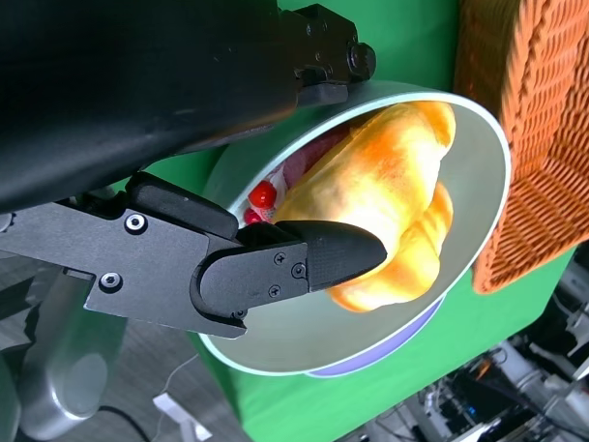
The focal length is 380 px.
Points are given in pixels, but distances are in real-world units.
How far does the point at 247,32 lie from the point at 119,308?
0.248 feet

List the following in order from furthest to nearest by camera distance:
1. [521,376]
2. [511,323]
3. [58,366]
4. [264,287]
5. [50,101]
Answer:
[521,376] > [511,323] > [58,366] > [264,287] > [50,101]

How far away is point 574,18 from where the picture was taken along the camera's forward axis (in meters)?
0.284

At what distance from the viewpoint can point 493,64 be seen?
0.220m

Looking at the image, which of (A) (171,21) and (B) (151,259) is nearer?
(A) (171,21)

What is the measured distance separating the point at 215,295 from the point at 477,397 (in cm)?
246.2

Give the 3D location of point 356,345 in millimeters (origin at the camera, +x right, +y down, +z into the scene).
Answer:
(49, 99, 302)

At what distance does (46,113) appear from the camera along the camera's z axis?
0.062m

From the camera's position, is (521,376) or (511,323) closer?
(511,323)

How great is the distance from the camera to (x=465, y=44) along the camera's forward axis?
250 millimetres

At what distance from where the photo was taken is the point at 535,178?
15.26 inches

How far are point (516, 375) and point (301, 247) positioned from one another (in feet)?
10.108

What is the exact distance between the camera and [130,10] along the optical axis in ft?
0.232

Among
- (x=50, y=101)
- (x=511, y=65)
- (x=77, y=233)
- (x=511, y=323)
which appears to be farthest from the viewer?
(x=511, y=323)

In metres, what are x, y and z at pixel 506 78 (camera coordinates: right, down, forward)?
(0.113, -0.076, 0.196)

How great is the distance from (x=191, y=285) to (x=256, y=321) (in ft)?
0.567

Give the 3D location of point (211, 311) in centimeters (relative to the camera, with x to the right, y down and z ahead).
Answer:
(-2.5, 2.7, 11.5)

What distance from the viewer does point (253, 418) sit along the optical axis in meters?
0.505

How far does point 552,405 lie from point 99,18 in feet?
10.351

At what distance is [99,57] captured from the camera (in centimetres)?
6.7

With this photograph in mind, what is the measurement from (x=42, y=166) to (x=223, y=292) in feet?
0.206

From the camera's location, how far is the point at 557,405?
239.7 cm

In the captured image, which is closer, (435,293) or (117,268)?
(117,268)
